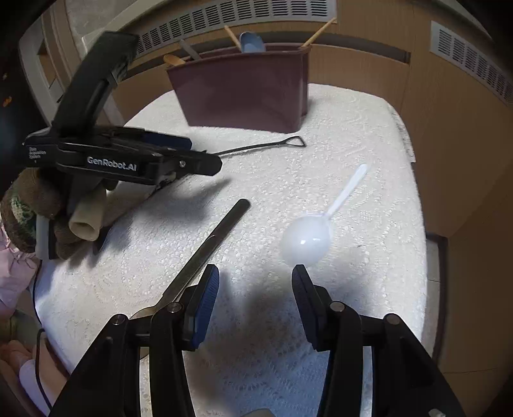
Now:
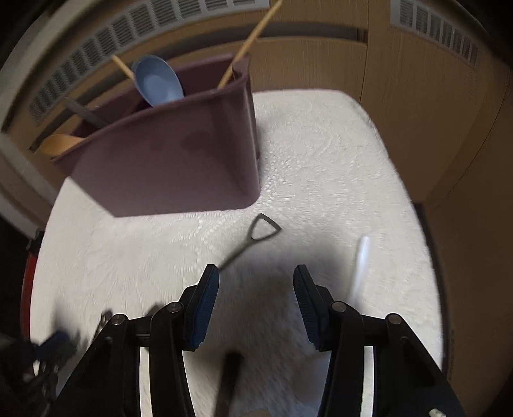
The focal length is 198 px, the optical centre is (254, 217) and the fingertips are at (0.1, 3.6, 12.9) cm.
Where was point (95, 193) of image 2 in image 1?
[183, 104]
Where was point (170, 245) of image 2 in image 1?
[228, 142]
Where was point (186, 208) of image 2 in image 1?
[245, 127]
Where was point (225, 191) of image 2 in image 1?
[275, 121]
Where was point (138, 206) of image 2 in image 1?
[210, 119]
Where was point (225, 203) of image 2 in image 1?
[273, 128]
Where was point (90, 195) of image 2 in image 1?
[180, 104]
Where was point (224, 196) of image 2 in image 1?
[274, 124]
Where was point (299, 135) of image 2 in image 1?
[338, 111]
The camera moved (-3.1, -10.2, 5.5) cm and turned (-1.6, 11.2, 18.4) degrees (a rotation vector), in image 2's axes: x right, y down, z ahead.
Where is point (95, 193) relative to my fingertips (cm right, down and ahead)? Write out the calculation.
Match in image 1: (183, 104)
Lens distortion: too large to triangulate
Depth: about 14.5 cm
Right of the camera: about -15.6 cm
Down from the camera: about -2.3 cm
Offset = (right, down, depth) - fingertips = (-15.6, -2.3, 14.5) - (0.1, 3.6, 12.9) = (-15.7, -5.9, 1.6) cm
Between the fingers? no
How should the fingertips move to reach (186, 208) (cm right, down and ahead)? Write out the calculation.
Match in image 1: (245, 127)
Lens distortion: too large to triangulate
Depth: about 16.7 cm
Right of the camera: about -6.0 cm
Down from the camera: about -0.8 cm
Offset = (right, down, depth) - fingertips = (-6.0, -0.8, 16.7) - (0.1, 3.6, 12.9) = (-6.1, -4.4, 3.8) cm
Between the fingers? no
